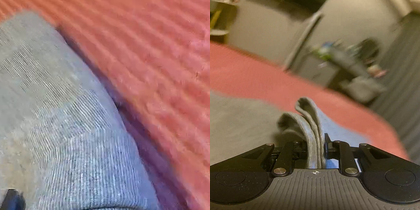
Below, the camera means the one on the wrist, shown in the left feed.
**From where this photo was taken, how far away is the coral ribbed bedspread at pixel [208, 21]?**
20.9 cm

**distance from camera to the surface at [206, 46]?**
20.1 cm

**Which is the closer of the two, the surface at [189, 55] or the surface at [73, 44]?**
the surface at [189, 55]

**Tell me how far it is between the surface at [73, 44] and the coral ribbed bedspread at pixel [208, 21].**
14.0 cm

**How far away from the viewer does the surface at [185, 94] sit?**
19.4 cm

